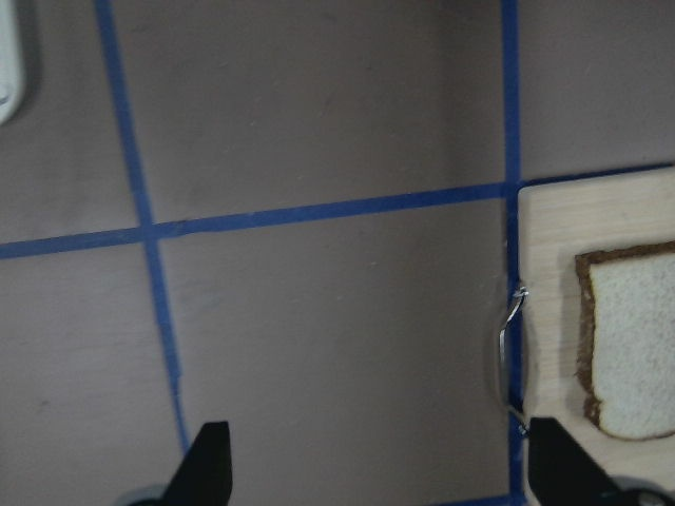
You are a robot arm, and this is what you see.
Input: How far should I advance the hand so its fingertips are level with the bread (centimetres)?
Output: 16.0
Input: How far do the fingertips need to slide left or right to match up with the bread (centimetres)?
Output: 17.6 right
